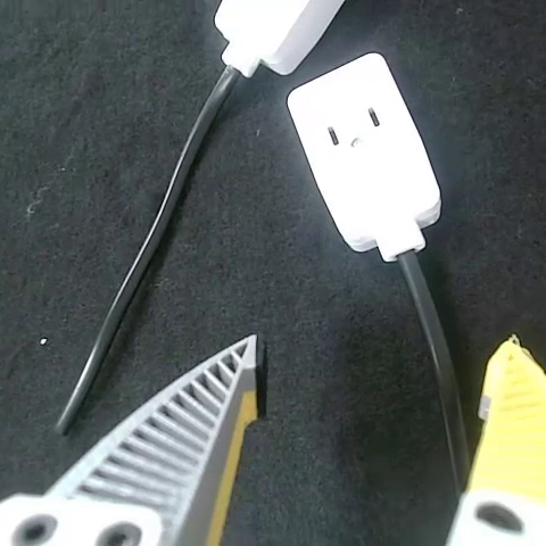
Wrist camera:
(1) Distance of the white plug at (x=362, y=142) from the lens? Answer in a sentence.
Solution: The estimated depth of the white plug at (x=362, y=142) from the camera is 0.14 meters.
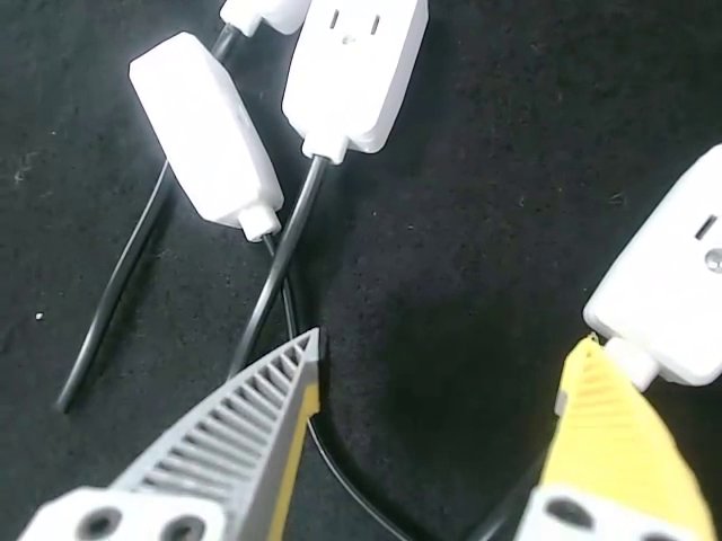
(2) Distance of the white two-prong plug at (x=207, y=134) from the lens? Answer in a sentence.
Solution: The estimated depth of the white two-prong plug at (x=207, y=134) from the camera is 0.14 meters.
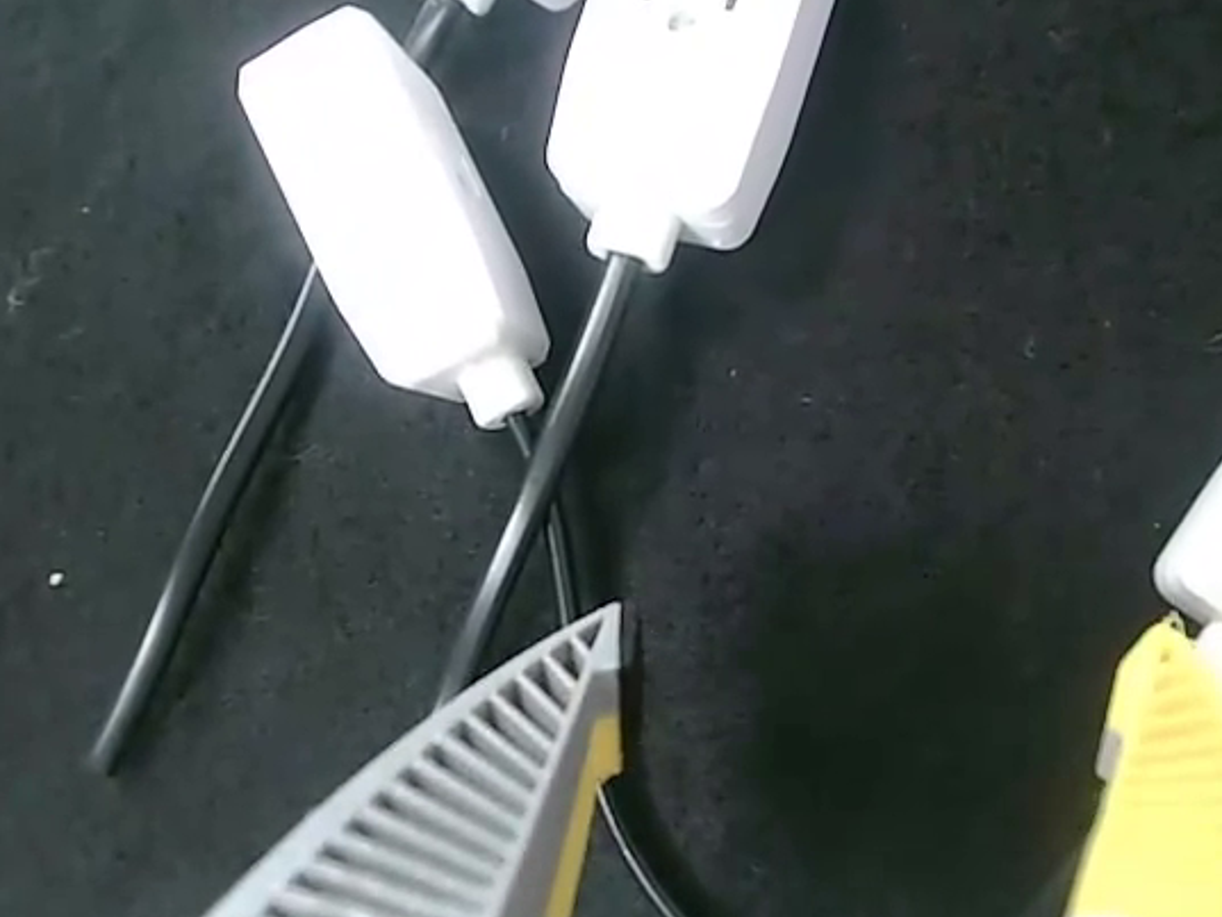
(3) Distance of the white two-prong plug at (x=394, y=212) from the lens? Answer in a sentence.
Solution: The estimated depth of the white two-prong plug at (x=394, y=212) from the camera is 0.14 meters.
